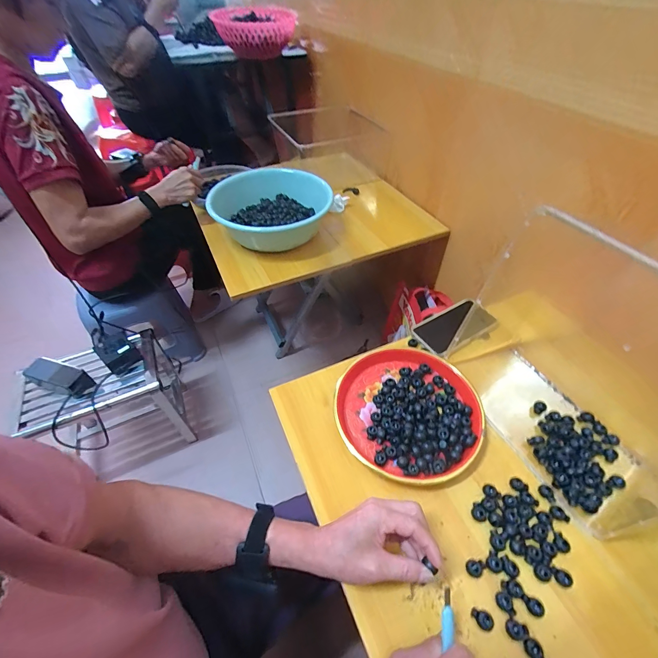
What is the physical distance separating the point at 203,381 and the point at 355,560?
89.6cm

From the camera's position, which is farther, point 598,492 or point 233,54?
point 233,54

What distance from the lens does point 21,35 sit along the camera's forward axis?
60.9 centimetres

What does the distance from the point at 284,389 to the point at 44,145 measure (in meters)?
0.622

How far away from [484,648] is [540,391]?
35.3 cm

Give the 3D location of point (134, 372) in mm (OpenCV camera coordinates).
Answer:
(-474, 105, 793)

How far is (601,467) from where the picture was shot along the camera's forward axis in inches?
17.62

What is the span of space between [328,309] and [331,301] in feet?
0.128

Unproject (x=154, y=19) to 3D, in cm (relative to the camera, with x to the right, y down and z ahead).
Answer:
(-58.2, -103.3, 108.7)

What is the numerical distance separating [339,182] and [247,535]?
110.2 cm

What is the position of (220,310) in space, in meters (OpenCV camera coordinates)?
(-0.440, -0.076, 1.315)

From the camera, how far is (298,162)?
3.540 feet

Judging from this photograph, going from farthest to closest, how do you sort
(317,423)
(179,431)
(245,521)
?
1. (179,431)
2. (317,423)
3. (245,521)

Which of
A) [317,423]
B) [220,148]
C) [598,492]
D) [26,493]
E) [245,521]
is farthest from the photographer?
[220,148]

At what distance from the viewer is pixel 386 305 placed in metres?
1.171

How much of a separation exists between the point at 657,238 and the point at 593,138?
184 mm

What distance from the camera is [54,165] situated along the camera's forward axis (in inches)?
23.94

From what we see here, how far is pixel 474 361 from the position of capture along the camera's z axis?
0.579 m

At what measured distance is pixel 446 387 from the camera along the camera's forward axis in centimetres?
53.3

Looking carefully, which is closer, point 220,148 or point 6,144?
point 6,144

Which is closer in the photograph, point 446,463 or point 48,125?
point 446,463

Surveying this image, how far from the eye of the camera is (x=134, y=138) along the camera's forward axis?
1336 mm

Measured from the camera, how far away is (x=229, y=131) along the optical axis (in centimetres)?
127.9
